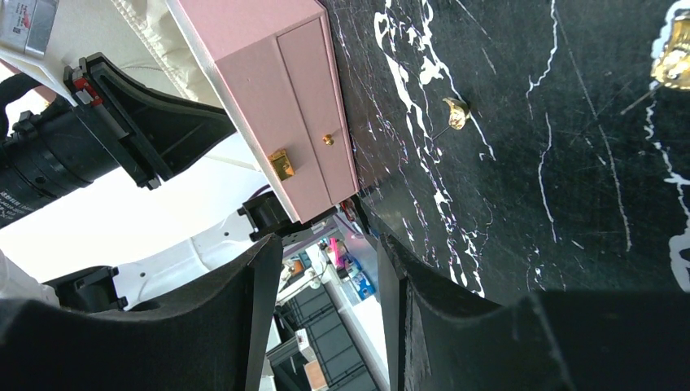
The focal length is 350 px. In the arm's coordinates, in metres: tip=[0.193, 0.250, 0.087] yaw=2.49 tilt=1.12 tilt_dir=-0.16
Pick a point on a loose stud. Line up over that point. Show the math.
Loose stud: at (456, 112)
Going straight down, the gripper lands at: (471, 160)
Offset right in the image ≈ -0.017 m
Offset up in the image ≈ 0.019 m
Image right, in the arm's axes = (cos(yaw), sin(yaw)) = (cos(2.49), sin(2.49)) = (-0.795, 0.606)
Image up, in the arm's axes = (-sin(yaw), cos(yaw)) = (-0.606, -0.795)
Move = offset right × image right + offset up × image up = -0.017 × (-0.795, 0.606) + 0.019 × (-0.606, -0.795) = (0.002, -0.025) m
Goal = tip + move = (0.193, 0.250) + (0.002, -0.025) = (0.195, 0.225) m
Length of the move = √(0.002² + (-0.025)²) = 0.025 m
Lined up before moving (within 0.02 m)? 0.025 ≥ 0.02, so no
